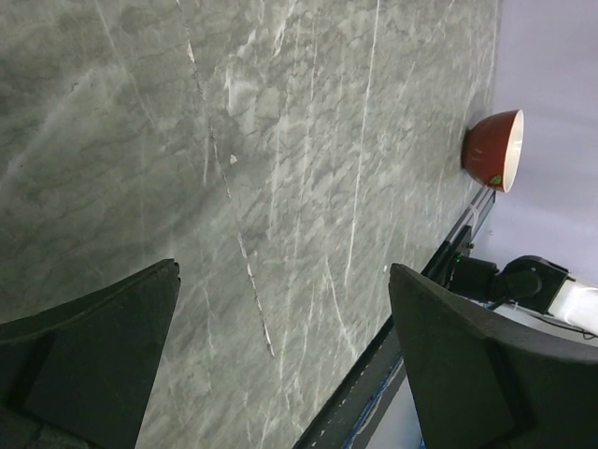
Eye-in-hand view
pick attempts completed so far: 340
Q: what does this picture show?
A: it's a view from a gripper over a grey, marble-look surface, with a red bowl or cup near the far edge.
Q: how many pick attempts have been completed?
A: 340 pick attempts have been completed so far.
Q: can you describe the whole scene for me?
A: two dark gripper fingers reach in from the bottom over a grey surface with pale streaks and veins. a reddish-brown bowl or cup with a pale inside sits near the upper right, by a plain pale background. below it on the right there's some black and white equipment with a cable and a dark rail along the surface's edge.
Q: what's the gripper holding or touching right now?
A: nothing, it's empty
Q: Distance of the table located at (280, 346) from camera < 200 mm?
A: No.
